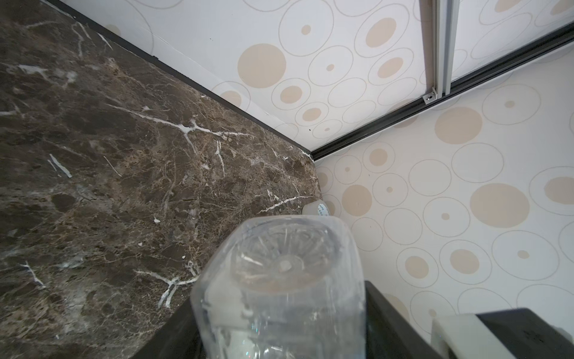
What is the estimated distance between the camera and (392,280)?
61.5 cm

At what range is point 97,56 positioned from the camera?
0.860 feet

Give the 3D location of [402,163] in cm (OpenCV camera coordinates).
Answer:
(37.9, -4.9, 64.6)

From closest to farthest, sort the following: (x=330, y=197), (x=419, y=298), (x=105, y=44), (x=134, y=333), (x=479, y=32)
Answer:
(x=134, y=333) → (x=105, y=44) → (x=479, y=32) → (x=419, y=298) → (x=330, y=197)

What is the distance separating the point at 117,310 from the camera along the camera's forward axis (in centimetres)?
20.1

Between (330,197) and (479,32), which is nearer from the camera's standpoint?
(479,32)

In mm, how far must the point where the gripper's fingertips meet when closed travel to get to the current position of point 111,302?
212

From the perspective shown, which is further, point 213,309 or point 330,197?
point 330,197

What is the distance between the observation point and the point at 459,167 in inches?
22.09

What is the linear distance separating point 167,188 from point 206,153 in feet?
0.317

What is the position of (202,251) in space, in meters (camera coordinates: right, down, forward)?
(-0.120, 0.098, 0.293)

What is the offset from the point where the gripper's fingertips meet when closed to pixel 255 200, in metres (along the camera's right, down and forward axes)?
(-0.060, -0.010, 0.328)

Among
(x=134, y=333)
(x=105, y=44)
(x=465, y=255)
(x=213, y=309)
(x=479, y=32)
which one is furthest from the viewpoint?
(x=465, y=255)

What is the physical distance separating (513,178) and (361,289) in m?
0.682

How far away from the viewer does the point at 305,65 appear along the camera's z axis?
1.460ft

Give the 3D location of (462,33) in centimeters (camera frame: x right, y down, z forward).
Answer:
(38.7, -29.7, 43.5)

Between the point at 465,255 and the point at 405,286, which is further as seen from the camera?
the point at 405,286

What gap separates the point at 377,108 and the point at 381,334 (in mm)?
673

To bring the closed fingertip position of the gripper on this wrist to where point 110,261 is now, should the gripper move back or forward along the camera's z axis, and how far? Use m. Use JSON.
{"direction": "forward", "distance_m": 0.114}

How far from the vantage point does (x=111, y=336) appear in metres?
0.192

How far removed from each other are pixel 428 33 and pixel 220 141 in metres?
0.485

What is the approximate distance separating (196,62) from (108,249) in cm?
33.4

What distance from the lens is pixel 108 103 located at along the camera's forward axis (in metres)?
0.254

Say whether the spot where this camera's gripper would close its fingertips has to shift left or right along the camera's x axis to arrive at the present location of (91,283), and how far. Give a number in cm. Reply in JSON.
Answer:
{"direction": "left", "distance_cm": 18.5}

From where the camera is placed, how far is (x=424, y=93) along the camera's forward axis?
23.78 inches

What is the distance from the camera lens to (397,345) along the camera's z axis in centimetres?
6.5

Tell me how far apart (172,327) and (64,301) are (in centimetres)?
19.9
